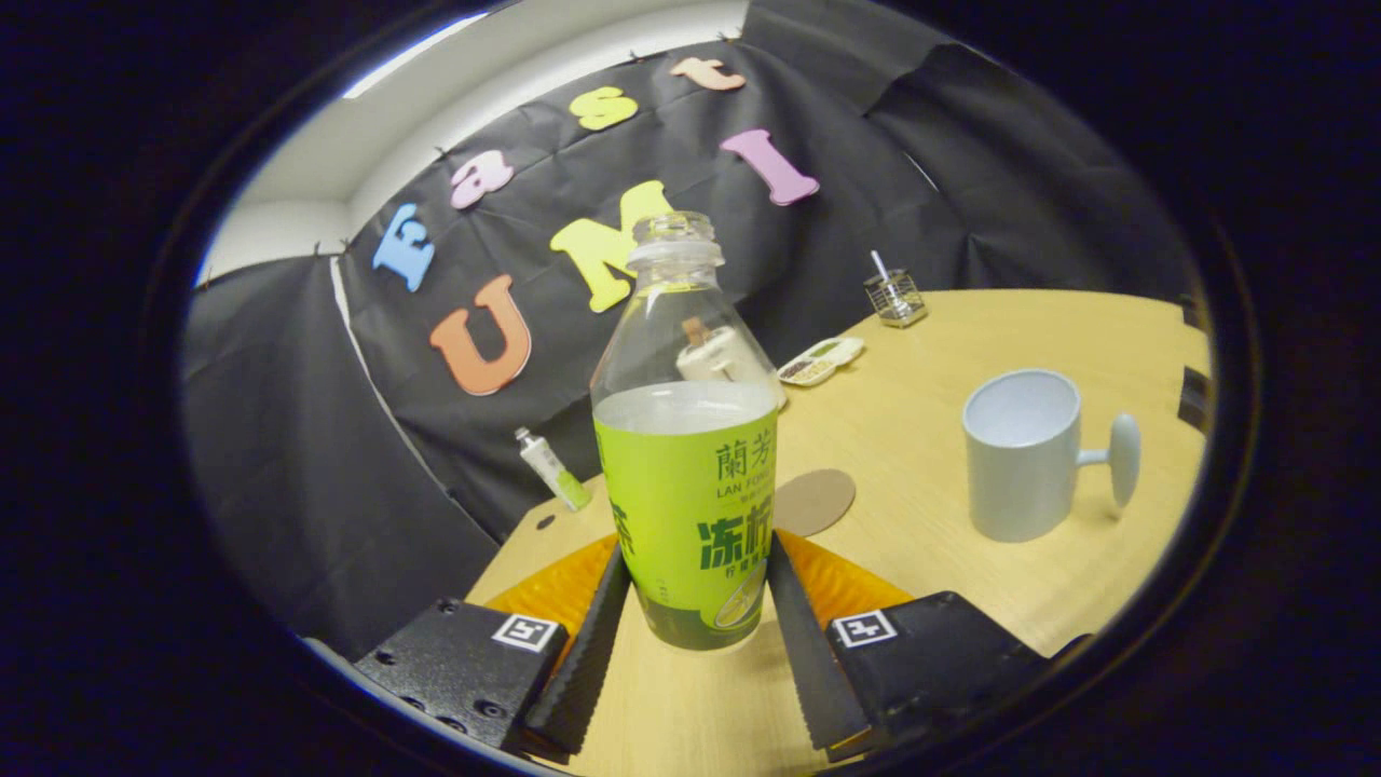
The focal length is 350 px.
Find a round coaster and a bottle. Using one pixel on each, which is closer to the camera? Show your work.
Round coaster: pixel (812, 498), depth ~ 32.4 cm
Bottle: pixel (683, 417), depth ~ 9.7 cm
Depths: 9.7 < 32.4
Closer: bottle
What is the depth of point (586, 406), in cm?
80.2
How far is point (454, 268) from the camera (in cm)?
72.3
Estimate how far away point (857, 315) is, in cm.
77.6
